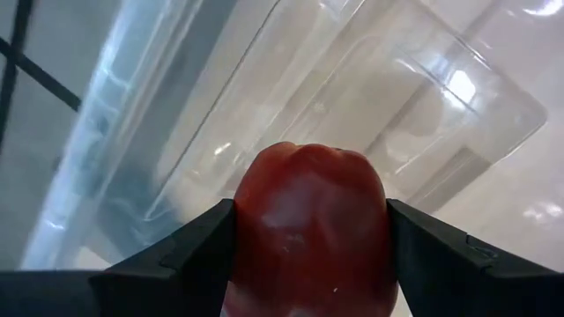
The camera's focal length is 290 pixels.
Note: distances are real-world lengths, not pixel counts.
The vector from pixel [363, 31] to pixel [355, 219] has a length of 14.0 cm.
In the depth comparison of pixel [198, 280] and pixel [390, 271], the closer one is pixel [198, 280].
The camera is separated from pixel [363, 31] by 18.2 cm.
